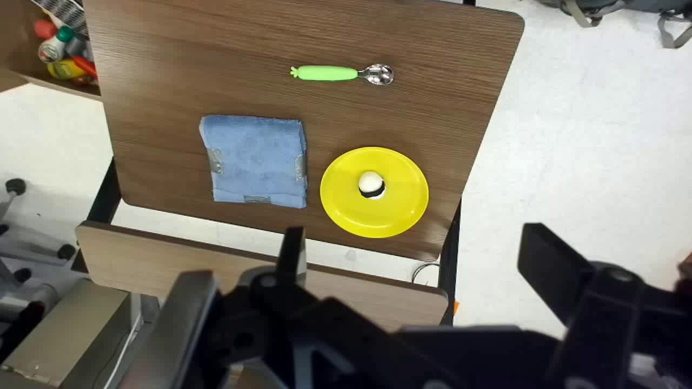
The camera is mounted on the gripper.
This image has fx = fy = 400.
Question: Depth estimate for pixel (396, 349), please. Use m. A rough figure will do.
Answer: 0.08 m

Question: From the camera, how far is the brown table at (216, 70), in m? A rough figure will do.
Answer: 0.60 m

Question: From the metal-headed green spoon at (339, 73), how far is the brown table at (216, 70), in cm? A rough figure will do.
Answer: 19 cm

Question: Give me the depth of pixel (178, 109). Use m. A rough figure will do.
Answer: 0.65 m

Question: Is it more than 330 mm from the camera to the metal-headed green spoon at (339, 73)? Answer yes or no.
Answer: yes

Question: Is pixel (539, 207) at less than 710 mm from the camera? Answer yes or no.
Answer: no

